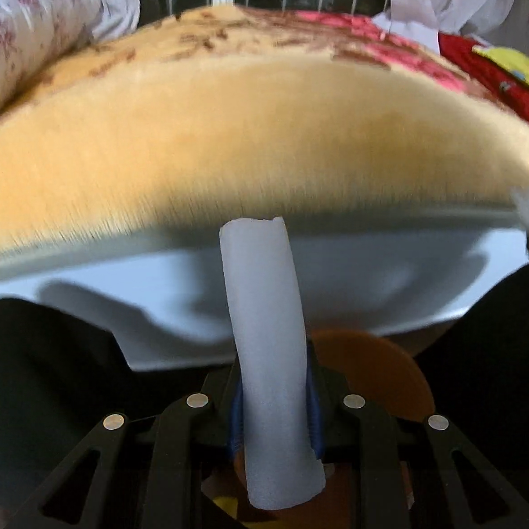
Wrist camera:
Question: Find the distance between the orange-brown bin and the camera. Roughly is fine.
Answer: That's 352 mm.

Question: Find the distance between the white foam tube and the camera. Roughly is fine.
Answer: I'd estimate 91 mm.

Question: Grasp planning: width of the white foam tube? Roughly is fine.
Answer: My estimate is 23 mm.

